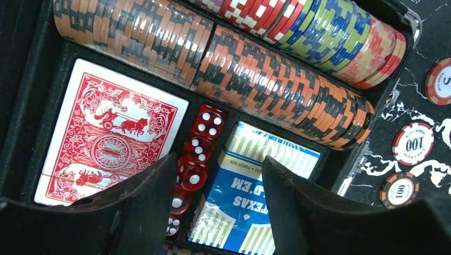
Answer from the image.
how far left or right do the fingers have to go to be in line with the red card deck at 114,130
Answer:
The lateral offset of the red card deck at 114,130 from the gripper fingertips is 0.060 metres to the left.
